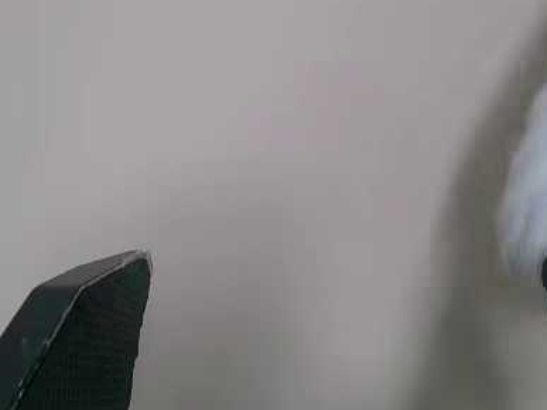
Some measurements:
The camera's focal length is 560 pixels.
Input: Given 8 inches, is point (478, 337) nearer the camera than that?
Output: yep
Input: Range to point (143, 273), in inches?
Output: 3.9 inches
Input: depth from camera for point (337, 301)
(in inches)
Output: 5.2 inches
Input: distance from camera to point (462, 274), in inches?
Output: 4.7 inches
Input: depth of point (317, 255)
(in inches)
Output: 5.4 inches
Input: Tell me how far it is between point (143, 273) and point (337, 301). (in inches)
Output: 2.0 inches
